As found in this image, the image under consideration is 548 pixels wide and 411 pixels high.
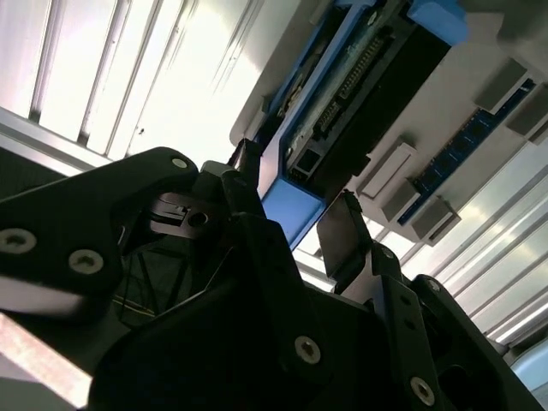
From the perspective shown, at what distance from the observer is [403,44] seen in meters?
0.10

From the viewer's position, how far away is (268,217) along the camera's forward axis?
0.13 m

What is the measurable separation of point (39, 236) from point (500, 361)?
4.52 inches

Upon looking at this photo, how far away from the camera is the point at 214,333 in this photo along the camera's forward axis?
68 mm

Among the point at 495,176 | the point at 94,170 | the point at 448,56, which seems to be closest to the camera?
the point at 94,170

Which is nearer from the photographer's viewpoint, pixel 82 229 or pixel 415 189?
pixel 82 229

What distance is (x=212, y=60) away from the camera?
0.824 ft

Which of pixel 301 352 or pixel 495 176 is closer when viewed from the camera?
pixel 301 352

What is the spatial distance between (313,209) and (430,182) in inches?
7.16

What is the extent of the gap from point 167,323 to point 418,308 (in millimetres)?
66

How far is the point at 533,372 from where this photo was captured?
382 mm

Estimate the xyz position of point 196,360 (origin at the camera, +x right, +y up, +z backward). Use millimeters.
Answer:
(-14, -29, -61)

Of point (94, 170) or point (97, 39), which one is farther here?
point (97, 39)

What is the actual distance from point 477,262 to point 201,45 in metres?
0.33

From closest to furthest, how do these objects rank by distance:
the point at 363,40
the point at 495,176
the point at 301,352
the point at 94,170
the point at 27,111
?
the point at 301,352 < the point at 94,170 < the point at 363,40 < the point at 27,111 < the point at 495,176

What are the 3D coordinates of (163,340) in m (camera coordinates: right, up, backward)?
(-0.020, -0.025, -0.062)

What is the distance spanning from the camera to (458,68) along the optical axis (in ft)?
0.80

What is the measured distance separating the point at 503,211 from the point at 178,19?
32.3 cm

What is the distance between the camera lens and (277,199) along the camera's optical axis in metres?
0.13

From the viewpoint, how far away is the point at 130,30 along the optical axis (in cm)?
24.1

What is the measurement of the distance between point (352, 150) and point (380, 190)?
0.18 meters

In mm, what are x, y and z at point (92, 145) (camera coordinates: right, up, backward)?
(-152, 49, -287)

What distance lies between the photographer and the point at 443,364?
0.303ft
